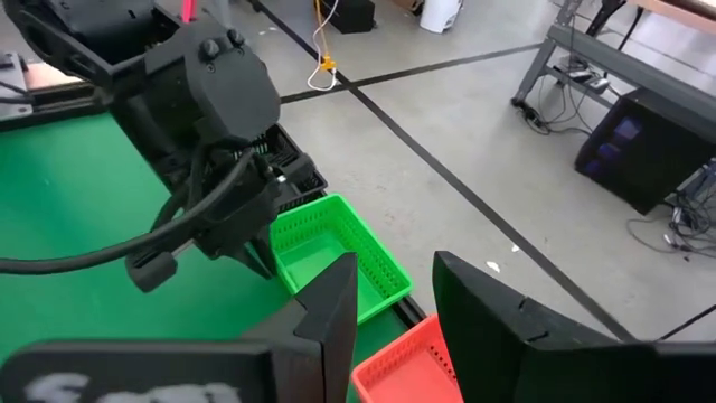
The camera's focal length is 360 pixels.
Query: Would the gripper still be short of the green basket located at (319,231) after advancing 18 inches in the direction it points?
Result: no
Query: How far left/right must the TCP travel to sit in line with the green basket? Answer in inches.
Result: 2.5 inches left
